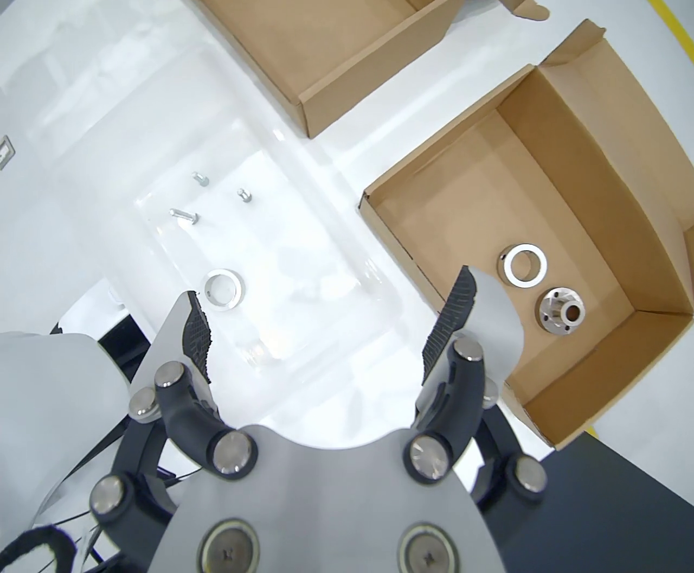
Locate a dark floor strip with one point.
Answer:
[624, 516]

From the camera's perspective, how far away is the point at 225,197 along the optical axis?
311 millimetres

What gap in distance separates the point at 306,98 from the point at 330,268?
0.174 metres

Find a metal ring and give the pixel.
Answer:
(224, 282)

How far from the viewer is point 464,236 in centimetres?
30.4

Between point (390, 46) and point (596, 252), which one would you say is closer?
point (390, 46)

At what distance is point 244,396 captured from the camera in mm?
321

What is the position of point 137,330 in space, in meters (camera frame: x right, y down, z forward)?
(-0.525, 0.140, 0.690)

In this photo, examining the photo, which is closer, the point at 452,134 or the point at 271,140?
the point at 452,134

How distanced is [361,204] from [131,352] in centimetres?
76.9

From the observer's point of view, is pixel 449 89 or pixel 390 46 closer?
pixel 390 46

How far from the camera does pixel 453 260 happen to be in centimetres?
30.5

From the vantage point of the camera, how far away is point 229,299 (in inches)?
12.50

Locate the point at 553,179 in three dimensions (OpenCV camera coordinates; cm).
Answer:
(25.9, -11.6, 28.5)

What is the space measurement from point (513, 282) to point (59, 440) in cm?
53.0

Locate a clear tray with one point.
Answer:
(303,183)

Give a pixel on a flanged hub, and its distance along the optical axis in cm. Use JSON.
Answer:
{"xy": [560, 311], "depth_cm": 27.7}

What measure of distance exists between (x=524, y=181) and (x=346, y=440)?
0.383 metres

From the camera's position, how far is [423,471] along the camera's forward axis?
2.07 inches

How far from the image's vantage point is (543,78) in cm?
23.0

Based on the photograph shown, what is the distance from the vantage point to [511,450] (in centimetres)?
7.1
